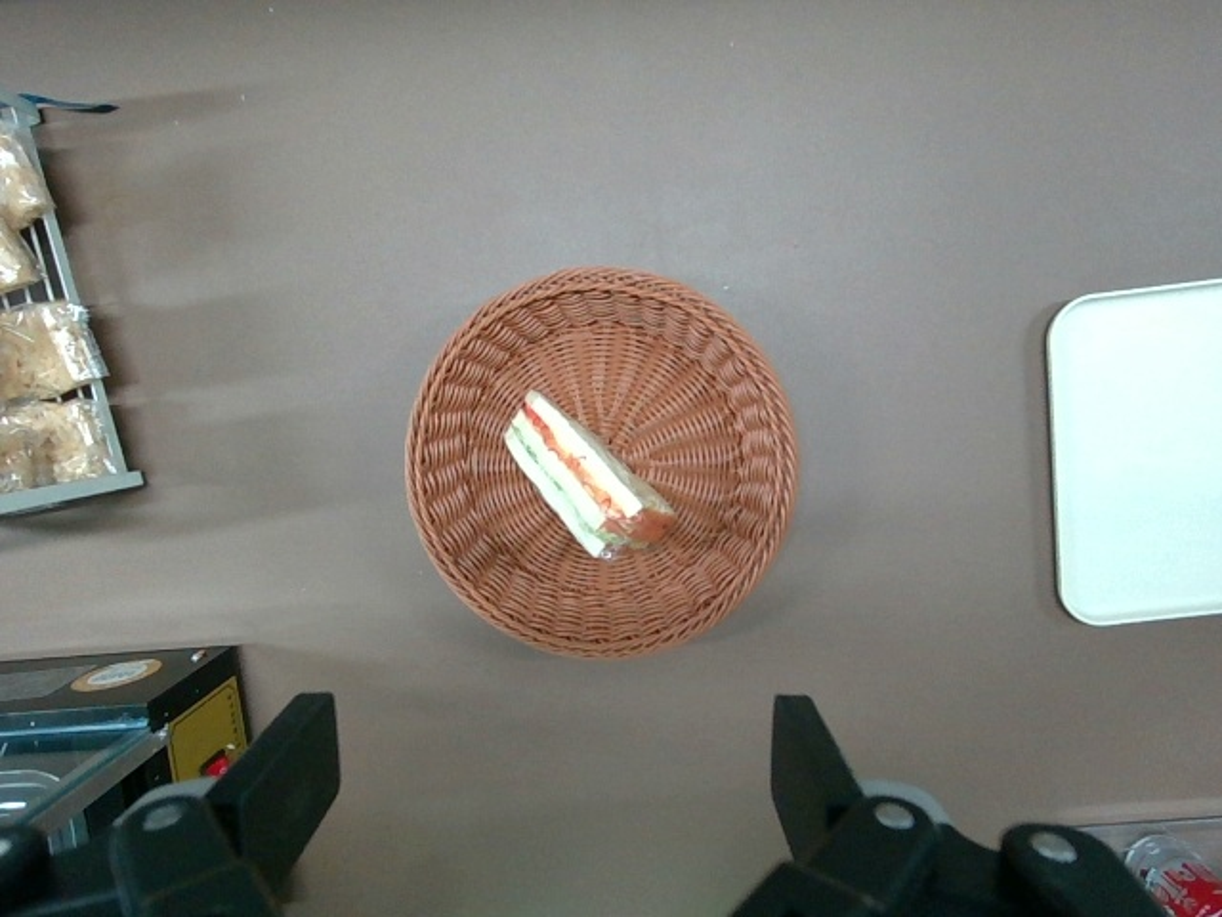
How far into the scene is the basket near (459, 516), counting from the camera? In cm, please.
59 cm

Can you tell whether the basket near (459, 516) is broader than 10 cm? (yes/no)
yes

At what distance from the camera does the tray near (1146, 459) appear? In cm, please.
58 cm

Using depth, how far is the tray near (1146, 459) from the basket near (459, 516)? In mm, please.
546 mm

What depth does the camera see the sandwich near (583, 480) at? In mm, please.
508 mm

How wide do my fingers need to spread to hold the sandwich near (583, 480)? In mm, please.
56 mm

